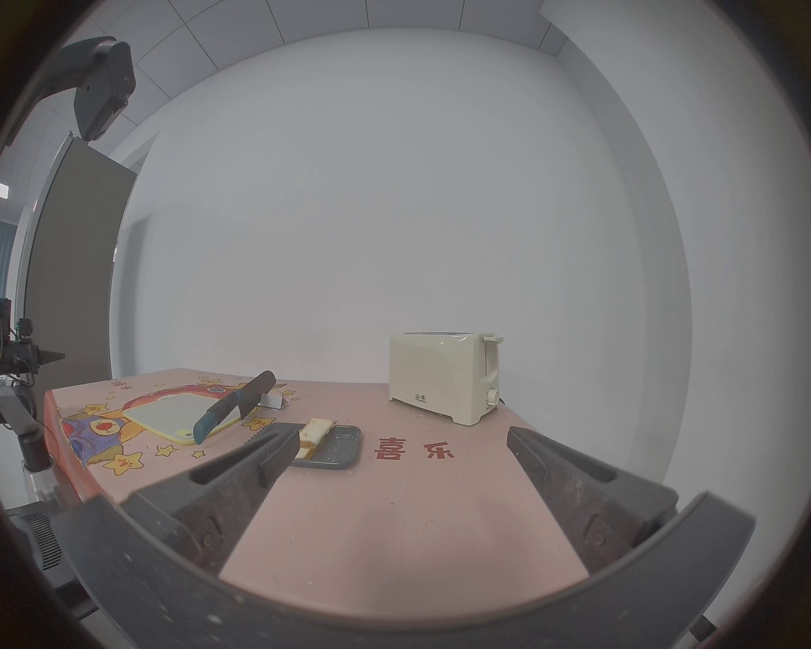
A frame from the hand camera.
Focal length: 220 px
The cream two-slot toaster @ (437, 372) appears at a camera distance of 0.399 metres.
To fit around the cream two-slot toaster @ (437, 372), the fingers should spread 0.153 metres.
